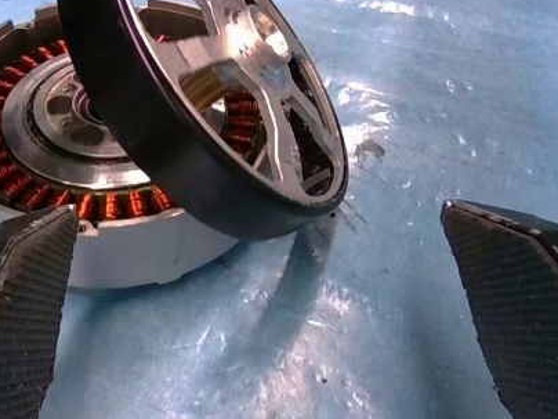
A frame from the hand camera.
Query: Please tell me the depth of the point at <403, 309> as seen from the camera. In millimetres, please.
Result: 143 mm, roughly.
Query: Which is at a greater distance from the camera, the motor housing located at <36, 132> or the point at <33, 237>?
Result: That would be the motor housing located at <36, 132>.
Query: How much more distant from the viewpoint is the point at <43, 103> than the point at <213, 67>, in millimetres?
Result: That's about 28 mm.
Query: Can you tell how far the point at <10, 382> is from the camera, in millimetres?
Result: The depth is 71 mm.
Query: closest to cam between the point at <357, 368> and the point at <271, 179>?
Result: The point at <271, 179>.
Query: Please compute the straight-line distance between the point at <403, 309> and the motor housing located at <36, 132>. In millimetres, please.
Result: Around 103 mm.
